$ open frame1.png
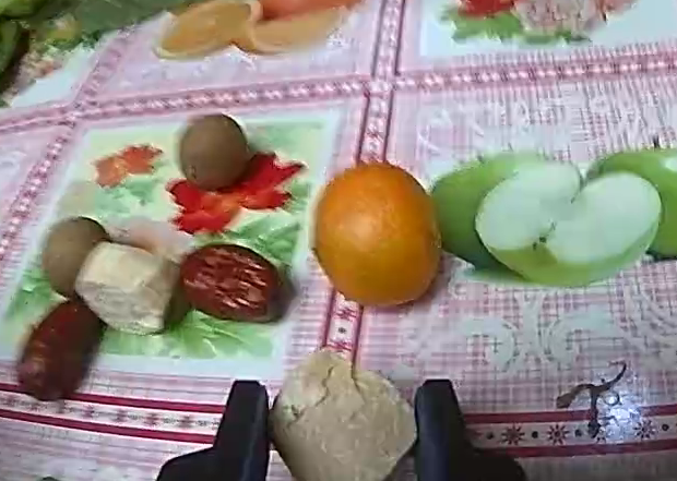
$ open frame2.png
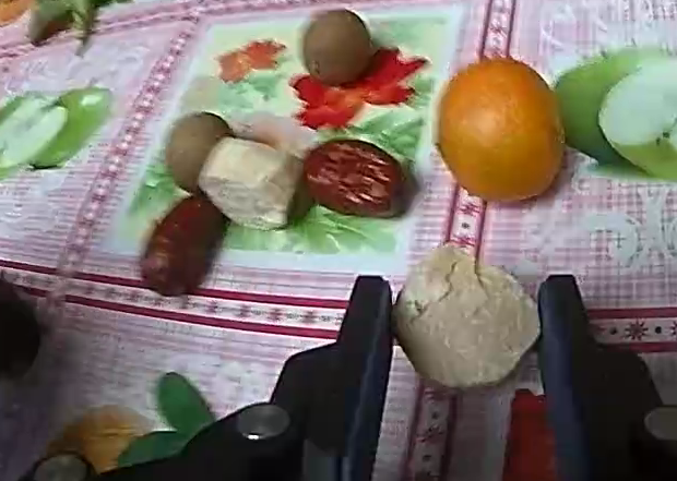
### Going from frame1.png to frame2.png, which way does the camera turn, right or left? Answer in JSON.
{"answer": "left"}

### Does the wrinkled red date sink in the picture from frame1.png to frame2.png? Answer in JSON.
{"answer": "no"}

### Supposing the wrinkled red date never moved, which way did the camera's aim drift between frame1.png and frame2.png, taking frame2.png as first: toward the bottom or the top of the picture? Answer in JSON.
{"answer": "the top"}

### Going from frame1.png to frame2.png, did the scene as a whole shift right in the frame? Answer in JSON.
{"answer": "yes"}

